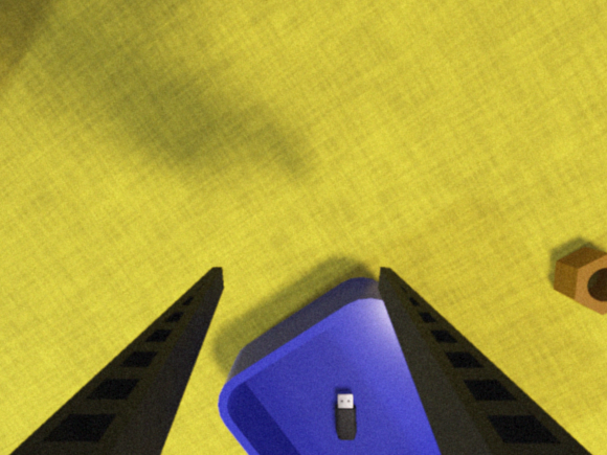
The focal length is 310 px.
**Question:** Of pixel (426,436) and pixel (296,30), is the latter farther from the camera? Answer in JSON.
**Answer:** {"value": false}

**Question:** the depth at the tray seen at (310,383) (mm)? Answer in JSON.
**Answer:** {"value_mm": 258}

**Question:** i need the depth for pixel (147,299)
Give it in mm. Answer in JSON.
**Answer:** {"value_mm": 257}

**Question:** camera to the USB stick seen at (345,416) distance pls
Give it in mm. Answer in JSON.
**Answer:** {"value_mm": 253}

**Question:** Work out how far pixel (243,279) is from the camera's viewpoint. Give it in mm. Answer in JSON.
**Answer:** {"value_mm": 250}

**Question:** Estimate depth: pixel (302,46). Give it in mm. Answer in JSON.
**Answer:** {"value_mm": 218}

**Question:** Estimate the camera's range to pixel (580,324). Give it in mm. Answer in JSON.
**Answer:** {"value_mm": 241}

